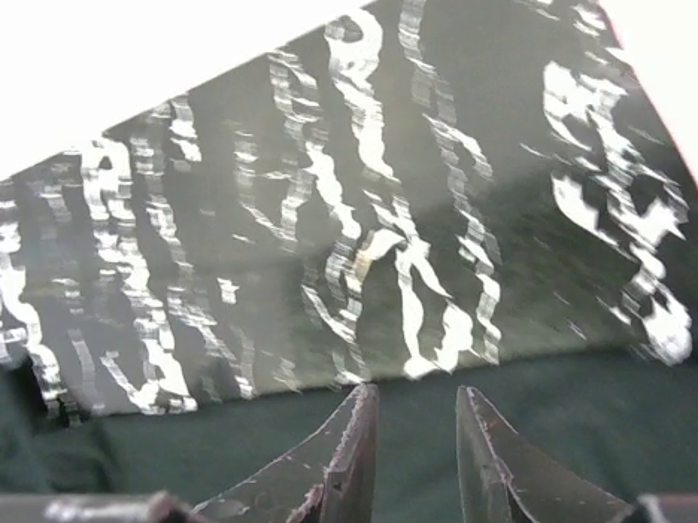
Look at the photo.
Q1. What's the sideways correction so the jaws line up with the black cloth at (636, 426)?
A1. Should be 10.8 centimetres to the right.

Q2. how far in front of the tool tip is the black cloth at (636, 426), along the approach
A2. It's 6.5 centimetres.

